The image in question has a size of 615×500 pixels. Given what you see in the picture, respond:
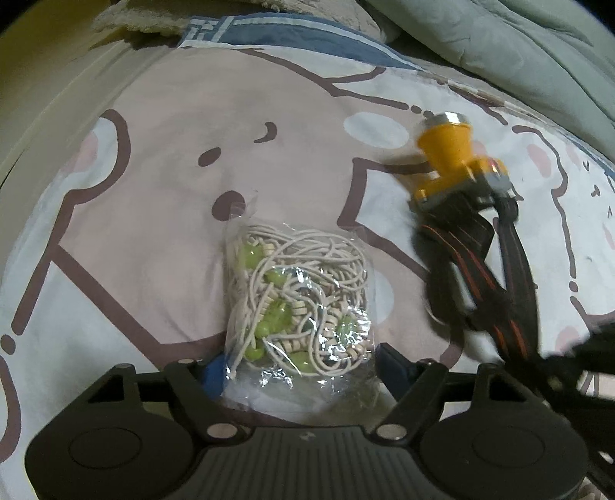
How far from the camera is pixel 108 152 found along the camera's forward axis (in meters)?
0.176

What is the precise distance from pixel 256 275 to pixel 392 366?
7.8cm

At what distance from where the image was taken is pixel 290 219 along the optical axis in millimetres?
193

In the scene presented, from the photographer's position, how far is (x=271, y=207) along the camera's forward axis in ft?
0.633

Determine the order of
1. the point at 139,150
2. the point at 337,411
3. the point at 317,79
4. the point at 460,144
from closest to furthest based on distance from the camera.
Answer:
the point at 337,411 → the point at 460,144 → the point at 139,150 → the point at 317,79

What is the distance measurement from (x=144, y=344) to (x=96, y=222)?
3.81 inches

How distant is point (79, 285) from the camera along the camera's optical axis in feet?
0.456

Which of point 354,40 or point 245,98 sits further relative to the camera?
point 354,40

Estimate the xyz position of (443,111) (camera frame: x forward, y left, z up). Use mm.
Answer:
(260, -156, 193)

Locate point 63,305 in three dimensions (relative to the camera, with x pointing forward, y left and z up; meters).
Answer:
(0.131, 0.151, -0.016)

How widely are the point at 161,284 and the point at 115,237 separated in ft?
0.171

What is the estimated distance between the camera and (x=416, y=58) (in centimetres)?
38.1

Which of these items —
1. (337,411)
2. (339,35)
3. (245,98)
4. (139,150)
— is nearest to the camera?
(337,411)

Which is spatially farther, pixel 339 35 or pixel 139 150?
pixel 339 35

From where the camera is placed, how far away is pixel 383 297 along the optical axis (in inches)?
7.18

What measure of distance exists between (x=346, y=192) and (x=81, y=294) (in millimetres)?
201

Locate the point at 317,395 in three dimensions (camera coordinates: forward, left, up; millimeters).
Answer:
(132, -5, -56)

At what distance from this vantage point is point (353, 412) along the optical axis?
13.4 centimetres

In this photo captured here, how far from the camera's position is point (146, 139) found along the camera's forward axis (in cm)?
19.4

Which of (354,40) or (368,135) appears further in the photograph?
(354,40)

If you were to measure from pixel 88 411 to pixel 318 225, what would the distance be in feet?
0.567

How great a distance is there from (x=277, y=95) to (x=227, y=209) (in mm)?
151

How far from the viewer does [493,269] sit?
0.198 m
